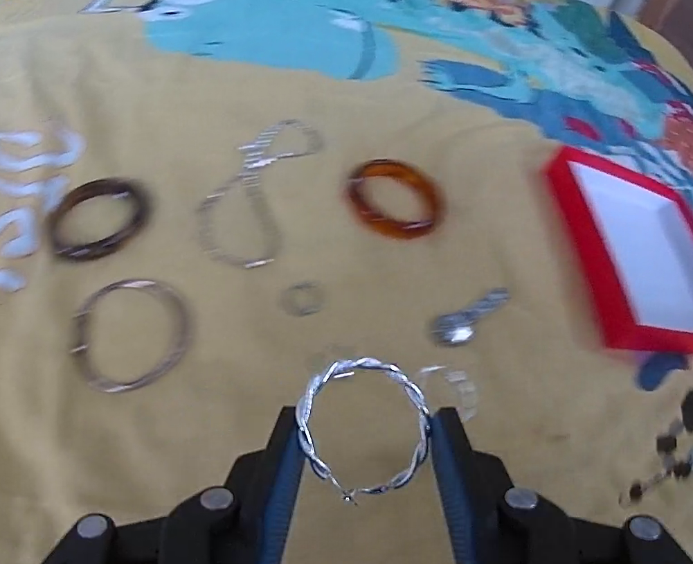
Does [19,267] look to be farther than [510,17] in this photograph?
No

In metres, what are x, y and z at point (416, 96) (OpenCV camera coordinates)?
(0.072, -0.199, 0.421)

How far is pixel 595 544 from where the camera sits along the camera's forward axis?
6.1cm

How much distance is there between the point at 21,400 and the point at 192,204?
0.561ft

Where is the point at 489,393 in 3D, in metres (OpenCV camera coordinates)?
(0.086, 0.067, 0.241)

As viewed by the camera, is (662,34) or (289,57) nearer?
(289,57)

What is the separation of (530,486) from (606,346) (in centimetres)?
13.9

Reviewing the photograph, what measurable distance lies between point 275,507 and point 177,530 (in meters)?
0.022

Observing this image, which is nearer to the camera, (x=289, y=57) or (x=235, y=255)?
(x=235, y=255)

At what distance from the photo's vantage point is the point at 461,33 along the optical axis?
0.592 metres

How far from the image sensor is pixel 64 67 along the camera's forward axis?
34.2 cm

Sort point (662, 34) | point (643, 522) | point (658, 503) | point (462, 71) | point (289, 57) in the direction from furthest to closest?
point (662, 34) → point (462, 71) → point (289, 57) → point (658, 503) → point (643, 522)

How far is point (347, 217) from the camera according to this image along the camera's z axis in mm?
299

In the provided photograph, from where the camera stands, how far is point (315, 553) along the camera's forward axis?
16.7 cm

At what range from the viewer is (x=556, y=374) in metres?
0.258

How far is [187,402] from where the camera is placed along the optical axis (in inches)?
7.86

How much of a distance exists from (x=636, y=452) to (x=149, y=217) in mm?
376

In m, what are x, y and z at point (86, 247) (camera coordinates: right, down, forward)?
(-0.169, -0.024, 0.239)

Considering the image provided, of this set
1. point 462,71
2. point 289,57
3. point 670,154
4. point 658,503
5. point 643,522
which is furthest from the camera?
point 670,154

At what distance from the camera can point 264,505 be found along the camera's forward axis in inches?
3.08

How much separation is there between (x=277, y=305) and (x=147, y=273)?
0.276 feet

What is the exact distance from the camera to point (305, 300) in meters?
0.254

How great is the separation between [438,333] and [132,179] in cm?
24.3
